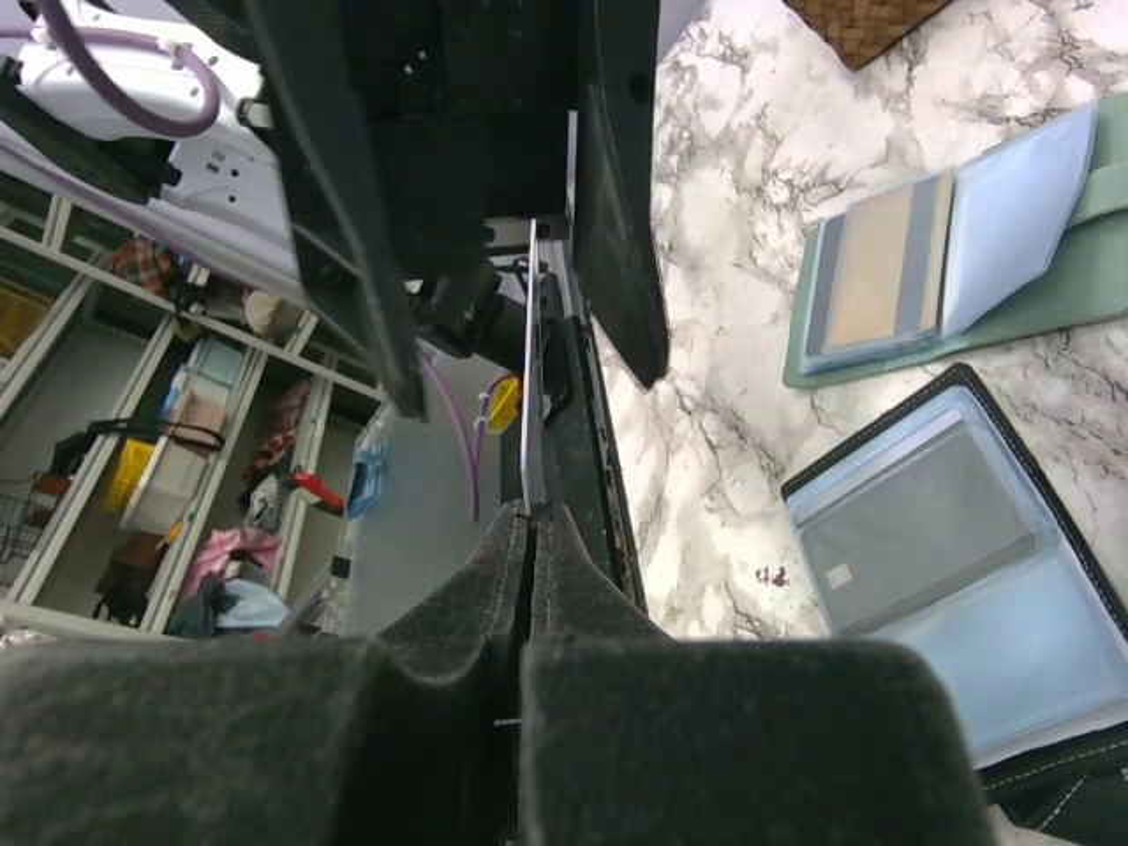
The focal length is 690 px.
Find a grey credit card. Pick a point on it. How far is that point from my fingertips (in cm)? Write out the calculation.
Where the fingertips would meet: at (542, 518), depth ≈ 14.9 cm
Grey credit card: at (938, 520), depth ≈ 26.8 cm
Ahead = object depth - fingertip depth = 26.8 - 14.9 = 11.9 cm
Right of the fingertips ≈ 15.0 cm
Down from the fingertips ≈ 1.7 cm
Distance = √(ahead² + right² + down²) = √(11.9² + 15.0² + 1.7²) = 19.2 cm
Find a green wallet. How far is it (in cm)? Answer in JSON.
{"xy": [1083, 289], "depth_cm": 26.0}
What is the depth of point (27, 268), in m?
2.356
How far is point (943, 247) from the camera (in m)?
0.316
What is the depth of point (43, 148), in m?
0.421
